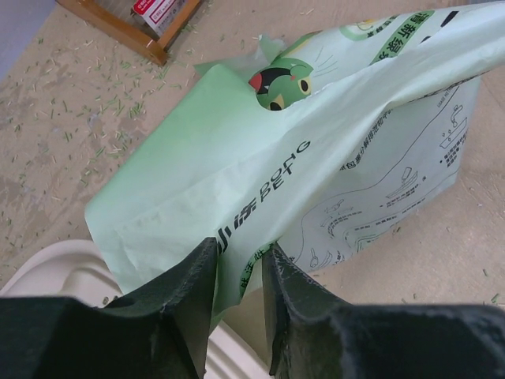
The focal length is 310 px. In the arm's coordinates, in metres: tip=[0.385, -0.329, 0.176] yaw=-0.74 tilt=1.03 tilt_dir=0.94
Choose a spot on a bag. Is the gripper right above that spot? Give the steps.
Bag: at (316, 175)
Where the gripper would land: (239, 243)
Error right in the picture ≈ 0.038 m
Error up in the picture ≈ 0.027 m
Picture right, in the arm's axes = (cos(yaw), sin(yaw)) = (cos(-0.74), sin(-0.74)) = (0.738, -0.674)
Picture up, in the arm's axes = (-sin(yaw), cos(yaw)) = (0.674, 0.738)
Move = error right * picture right + error up * picture up = 0.038 * (0.738, -0.674) + 0.027 * (0.674, 0.738) = (0.046, -0.006) m
Target = tip + move = (0.385, -0.329) + (0.046, -0.006) = (0.431, -0.335) m
Length of the move = sqrt(0.046^2 + (-0.006)^2) = 0.046 m
Lined up (within 0.02 m)? 0.046 >= 0.02, so no
